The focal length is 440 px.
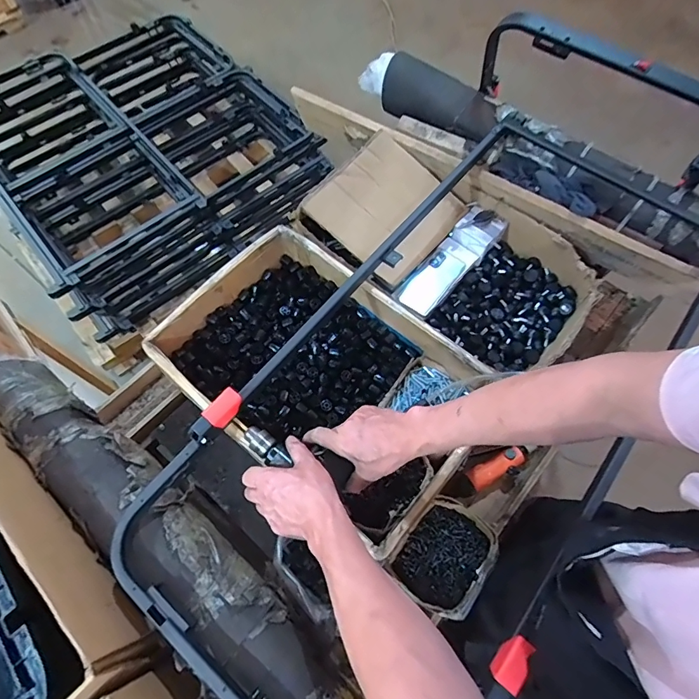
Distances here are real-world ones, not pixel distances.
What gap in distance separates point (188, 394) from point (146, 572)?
0.26 meters

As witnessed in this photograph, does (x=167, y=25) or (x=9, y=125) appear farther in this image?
(x=167, y=25)

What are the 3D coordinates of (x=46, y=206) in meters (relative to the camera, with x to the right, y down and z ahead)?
(-1.137, -0.537, 1.644)

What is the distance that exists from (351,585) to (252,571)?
234mm

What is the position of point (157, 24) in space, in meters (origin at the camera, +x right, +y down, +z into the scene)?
(-0.888, -1.505, 2.029)

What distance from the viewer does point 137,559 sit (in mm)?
571

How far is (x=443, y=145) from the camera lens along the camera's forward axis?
3.422 ft

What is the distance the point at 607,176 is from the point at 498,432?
2.075ft

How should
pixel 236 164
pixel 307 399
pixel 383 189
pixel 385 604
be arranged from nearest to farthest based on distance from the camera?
pixel 385 604 → pixel 307 399 → pixel 383 189 → pixel 236 164

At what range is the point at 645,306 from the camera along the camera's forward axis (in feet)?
3.28

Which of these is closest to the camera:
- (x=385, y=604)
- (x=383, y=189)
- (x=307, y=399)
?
(x=385, y=604)

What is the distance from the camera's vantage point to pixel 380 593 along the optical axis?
45.4 centimetres

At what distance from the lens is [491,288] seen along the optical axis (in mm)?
935

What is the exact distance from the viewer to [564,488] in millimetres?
1359

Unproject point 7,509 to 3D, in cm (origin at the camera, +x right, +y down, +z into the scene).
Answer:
(-42.7, 19.9, 54.6)

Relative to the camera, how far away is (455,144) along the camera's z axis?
1031 mm

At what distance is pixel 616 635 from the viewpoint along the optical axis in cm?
33.0

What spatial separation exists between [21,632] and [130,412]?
451mm

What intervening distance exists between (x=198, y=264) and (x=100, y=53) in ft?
3.73

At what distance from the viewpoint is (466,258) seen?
3.102 ft

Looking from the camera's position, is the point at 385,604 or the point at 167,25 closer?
the point at 385,604

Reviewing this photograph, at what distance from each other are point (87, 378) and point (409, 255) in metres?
1.04

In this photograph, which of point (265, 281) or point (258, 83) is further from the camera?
point (258, 83)
